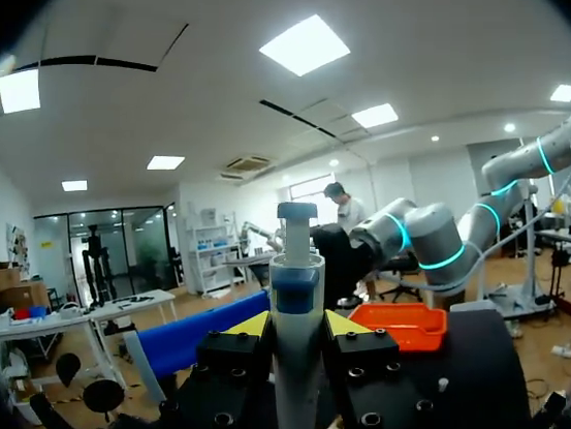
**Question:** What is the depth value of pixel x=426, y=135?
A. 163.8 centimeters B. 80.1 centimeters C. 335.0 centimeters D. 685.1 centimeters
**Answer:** C. 335.0 centimeters

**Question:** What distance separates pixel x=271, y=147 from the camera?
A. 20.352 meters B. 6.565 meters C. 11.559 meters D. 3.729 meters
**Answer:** D. 3.729 meters

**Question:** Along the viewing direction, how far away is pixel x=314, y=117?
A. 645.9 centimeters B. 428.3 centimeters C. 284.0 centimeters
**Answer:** C. 284.0 centimeters

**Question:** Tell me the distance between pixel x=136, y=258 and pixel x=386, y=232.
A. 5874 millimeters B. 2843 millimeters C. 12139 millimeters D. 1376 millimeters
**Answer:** A. 5874 millimeters

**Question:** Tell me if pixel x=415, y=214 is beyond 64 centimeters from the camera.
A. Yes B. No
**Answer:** B. No

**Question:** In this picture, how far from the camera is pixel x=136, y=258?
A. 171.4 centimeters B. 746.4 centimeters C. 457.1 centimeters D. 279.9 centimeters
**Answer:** C. 457.1 centimeters

